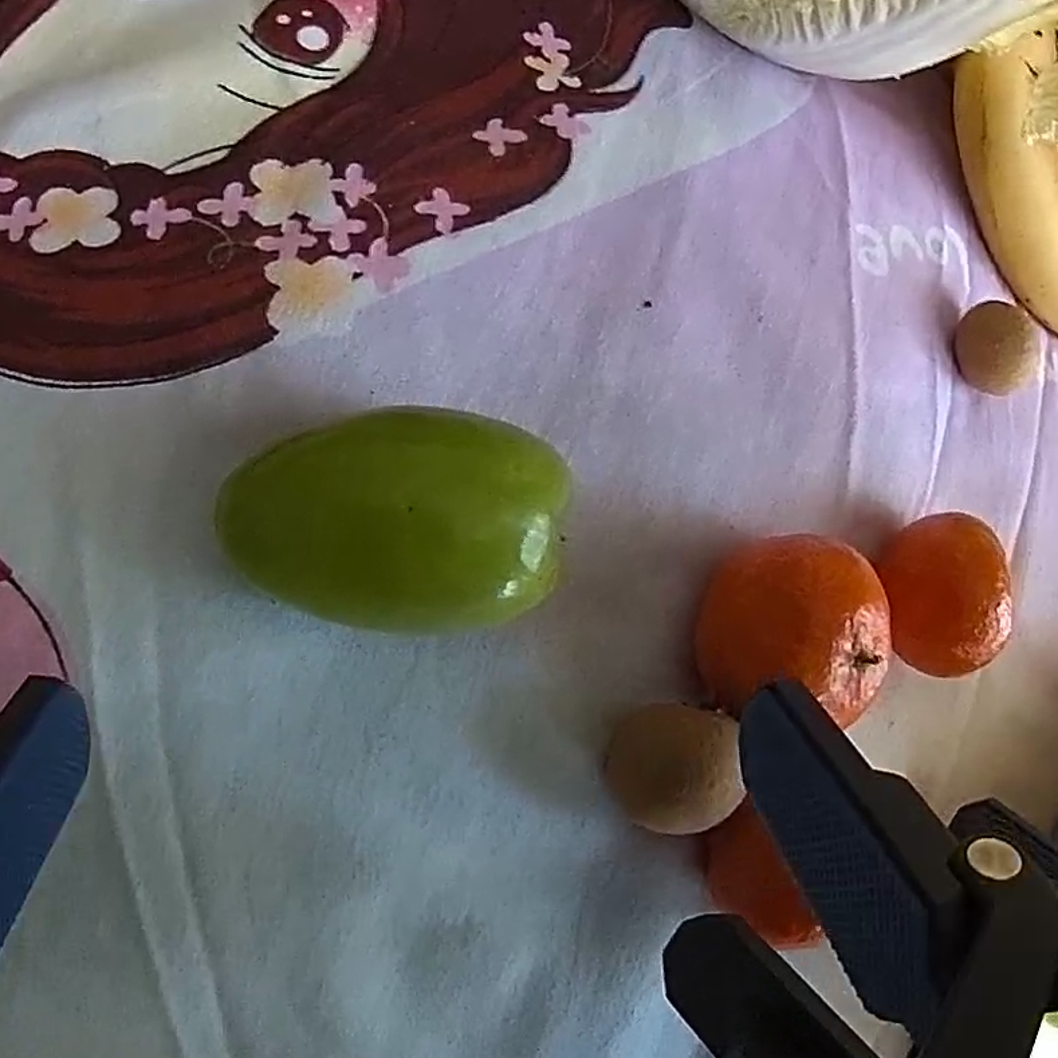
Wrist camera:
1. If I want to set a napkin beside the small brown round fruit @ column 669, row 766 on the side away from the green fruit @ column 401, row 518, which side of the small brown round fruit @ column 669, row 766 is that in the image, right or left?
right
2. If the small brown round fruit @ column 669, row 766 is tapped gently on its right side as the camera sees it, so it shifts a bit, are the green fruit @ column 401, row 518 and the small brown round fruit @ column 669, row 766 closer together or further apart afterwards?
closer together
